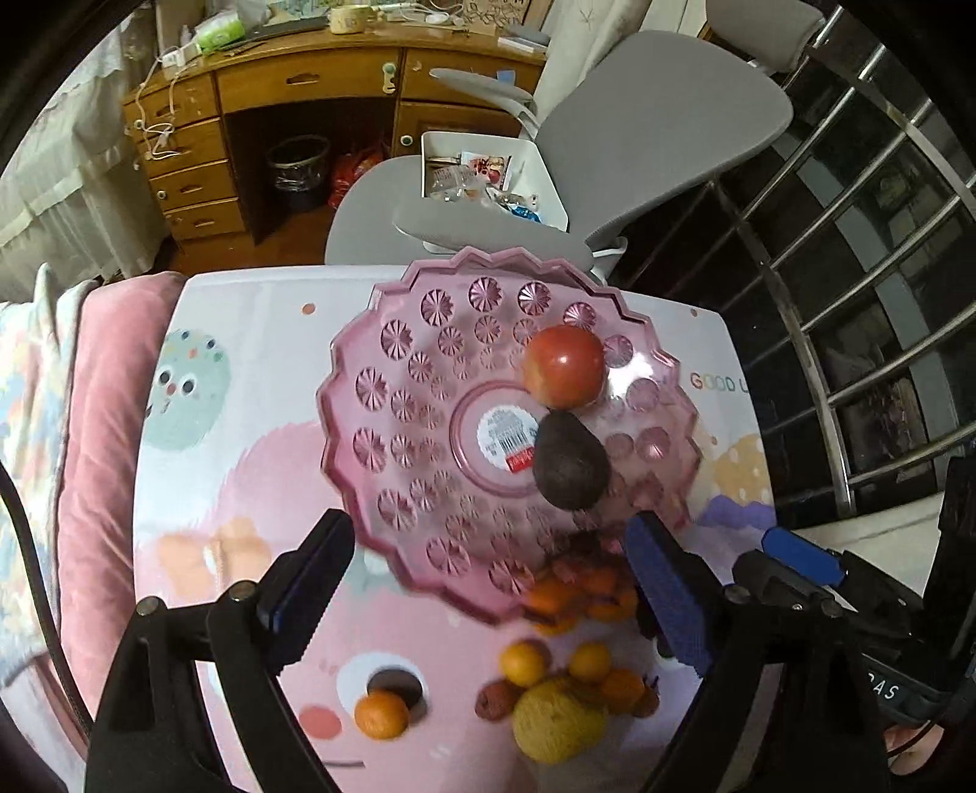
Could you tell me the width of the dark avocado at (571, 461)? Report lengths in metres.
0.068 metres
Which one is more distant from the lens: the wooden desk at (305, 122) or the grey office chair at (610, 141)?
the wooden desk
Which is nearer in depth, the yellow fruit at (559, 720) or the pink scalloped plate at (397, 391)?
the yellow fruit
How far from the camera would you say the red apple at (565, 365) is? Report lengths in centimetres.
25.8 centimetres
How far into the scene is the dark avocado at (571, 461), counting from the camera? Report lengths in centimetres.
25.6 centimetres
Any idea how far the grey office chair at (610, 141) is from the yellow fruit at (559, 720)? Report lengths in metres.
0.709 metres
